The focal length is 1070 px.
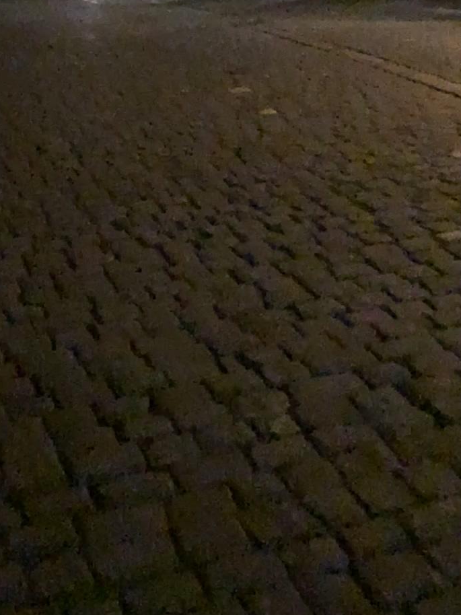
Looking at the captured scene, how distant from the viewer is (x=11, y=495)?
250 centimetres

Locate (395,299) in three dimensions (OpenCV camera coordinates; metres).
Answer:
(0.52, -0.03, 3.44)

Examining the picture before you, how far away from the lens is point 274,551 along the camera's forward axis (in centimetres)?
224

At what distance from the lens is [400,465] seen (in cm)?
251

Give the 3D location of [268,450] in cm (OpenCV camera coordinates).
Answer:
(9, 34, 261)

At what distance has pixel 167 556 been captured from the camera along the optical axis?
7.35 ft

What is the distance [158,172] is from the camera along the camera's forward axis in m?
4.91

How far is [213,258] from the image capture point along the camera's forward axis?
12.6ft

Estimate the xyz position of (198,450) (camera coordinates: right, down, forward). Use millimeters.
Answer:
(-77, 338, 2639)

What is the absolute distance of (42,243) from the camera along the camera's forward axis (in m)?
4.10

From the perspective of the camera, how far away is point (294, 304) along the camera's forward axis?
343 centimetres

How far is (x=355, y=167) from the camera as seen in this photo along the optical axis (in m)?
4.86
